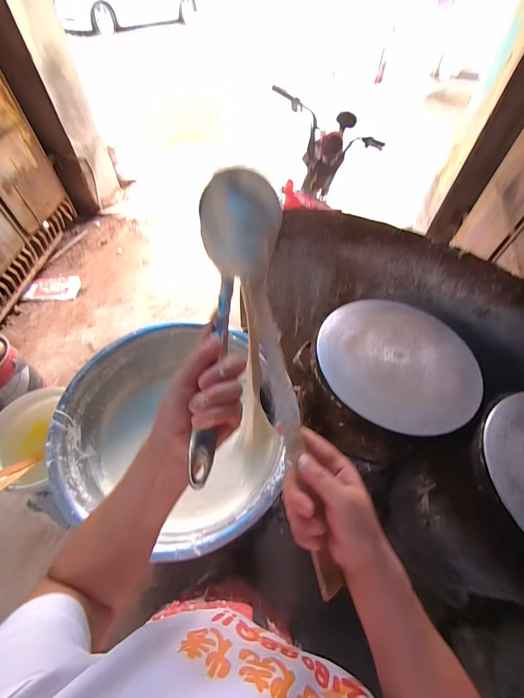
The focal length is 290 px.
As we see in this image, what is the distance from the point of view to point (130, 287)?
2.118 meters

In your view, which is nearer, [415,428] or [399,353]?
[415,428]

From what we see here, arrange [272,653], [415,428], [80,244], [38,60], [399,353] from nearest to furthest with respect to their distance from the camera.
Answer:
1. [272,653]
2. [415,428]
3. [399,353]
4. [38,60]
5. [80,244]

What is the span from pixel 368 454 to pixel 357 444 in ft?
0.152

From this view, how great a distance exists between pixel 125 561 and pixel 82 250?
2.660 metres

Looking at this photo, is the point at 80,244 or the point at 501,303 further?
the point at 80,244

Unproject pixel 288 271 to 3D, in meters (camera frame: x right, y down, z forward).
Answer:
(0.096, -0.280, 1.040)

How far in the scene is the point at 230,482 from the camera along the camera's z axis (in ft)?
2.466

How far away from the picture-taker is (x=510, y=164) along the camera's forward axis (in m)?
1.519

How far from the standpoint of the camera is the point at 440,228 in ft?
6.964

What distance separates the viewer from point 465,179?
1854mm

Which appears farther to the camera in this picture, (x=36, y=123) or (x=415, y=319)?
(x=36, y=123)

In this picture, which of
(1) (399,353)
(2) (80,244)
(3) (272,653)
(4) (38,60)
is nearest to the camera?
(3) (272,653)

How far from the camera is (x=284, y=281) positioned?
106.9 centimetres

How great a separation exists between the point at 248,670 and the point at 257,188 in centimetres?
45.1

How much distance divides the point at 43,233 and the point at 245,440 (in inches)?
90.45

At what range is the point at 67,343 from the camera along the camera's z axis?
184.9cm

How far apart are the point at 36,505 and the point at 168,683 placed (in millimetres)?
1035

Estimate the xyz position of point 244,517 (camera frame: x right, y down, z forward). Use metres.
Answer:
(-0.036, 0.346, 0.593)

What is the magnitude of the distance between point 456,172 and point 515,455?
6.934 ft

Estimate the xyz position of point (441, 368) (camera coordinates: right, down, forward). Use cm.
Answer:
(42.0, 4.6, 67.6)

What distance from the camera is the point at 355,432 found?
0.674 m

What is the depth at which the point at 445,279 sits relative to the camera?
840mm
